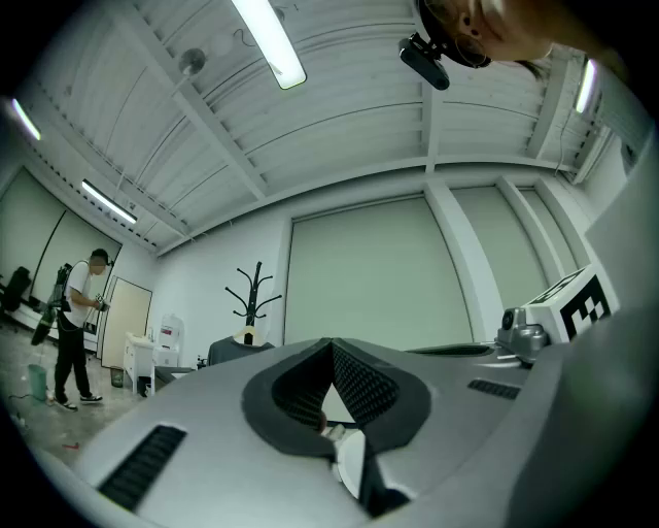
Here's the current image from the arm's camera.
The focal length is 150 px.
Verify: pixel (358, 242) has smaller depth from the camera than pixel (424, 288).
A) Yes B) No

B) No

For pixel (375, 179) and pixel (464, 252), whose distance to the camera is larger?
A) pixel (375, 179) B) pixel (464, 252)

A) pixel (375, 179)

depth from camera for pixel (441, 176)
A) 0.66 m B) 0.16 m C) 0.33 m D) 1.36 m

D) 1.36 m

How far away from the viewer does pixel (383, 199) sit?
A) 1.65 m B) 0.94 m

A) 1.65 m

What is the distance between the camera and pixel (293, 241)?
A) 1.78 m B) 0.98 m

A) 1.78 m

